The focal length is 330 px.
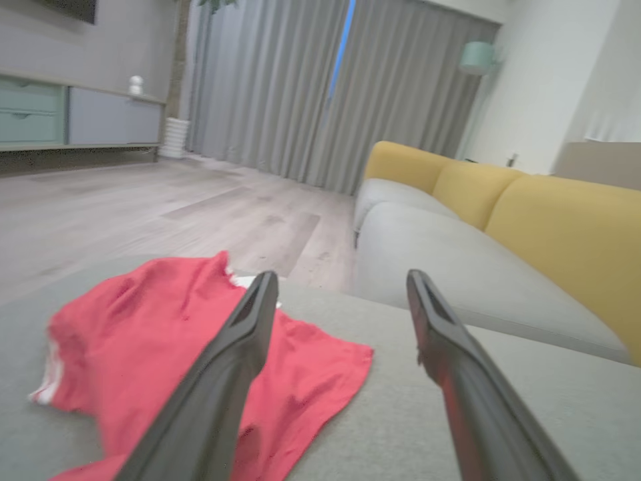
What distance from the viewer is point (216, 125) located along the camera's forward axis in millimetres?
3646

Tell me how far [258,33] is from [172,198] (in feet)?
7.66

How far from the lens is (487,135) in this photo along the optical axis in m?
2.72

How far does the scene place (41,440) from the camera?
188 mm

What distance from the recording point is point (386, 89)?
11.148 feet

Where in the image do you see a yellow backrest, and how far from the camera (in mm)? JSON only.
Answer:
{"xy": [613, 254], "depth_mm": 812}

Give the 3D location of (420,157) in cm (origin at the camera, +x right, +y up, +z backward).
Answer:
(83.7, 69.2, -270.5)

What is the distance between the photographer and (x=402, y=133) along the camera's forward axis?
3.49m

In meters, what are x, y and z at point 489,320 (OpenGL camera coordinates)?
(0.341, -0.161, -0.631)

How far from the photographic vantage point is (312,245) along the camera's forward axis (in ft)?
5.86

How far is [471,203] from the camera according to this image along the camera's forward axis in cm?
183.5

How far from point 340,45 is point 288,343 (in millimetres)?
3681

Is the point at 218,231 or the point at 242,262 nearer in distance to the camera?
the point at 242,262

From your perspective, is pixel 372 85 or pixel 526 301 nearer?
pixel 526 301

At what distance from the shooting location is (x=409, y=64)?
331.3 centimetres

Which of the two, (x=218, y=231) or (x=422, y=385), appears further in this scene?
(x=218, y=231)

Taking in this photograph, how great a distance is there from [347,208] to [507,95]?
1577mm

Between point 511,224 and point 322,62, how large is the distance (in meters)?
2.79
